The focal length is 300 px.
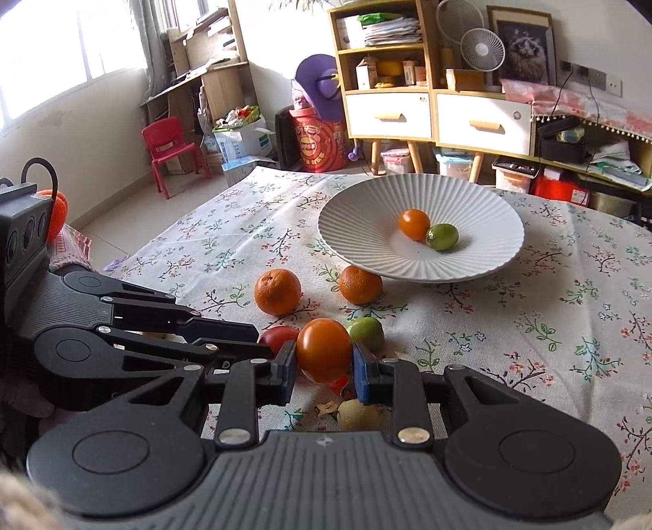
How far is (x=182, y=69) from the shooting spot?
1.790 meters

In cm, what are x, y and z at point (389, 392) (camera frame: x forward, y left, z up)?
(9.2, -2.2, -3.8)

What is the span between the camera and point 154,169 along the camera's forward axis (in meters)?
1.612

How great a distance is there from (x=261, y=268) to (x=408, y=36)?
1.028 meters

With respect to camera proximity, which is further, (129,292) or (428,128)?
(428,128)

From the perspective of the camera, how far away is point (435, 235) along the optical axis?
0.278 m

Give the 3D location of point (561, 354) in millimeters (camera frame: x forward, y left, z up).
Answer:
(167, -176, -57)

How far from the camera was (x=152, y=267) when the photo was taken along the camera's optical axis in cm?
38.1

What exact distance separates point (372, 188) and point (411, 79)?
3.325 feet

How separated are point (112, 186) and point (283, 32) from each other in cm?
169.3

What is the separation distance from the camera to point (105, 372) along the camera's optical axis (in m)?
0.096

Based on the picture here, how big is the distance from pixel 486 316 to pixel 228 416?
0.711ft

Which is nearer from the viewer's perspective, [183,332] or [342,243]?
[183,332]

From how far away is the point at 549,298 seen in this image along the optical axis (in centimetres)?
21.1

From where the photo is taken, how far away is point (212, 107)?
151.0 centimetres

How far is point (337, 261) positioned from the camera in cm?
31.3

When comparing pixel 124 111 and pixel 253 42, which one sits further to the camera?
pixel 124 111

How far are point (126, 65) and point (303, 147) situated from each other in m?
1.875

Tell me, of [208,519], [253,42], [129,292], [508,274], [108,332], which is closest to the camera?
[208,519]

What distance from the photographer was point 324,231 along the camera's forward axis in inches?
11.15

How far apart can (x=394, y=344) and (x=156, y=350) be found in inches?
6.27

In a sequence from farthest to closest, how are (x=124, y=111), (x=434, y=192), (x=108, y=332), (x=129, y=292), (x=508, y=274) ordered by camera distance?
(x=124, y=111), (x=434, y=192), (x=508, y=274), (x=129, y=292), (x=108, y=332)

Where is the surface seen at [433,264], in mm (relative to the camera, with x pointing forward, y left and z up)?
(261, -99, 12)
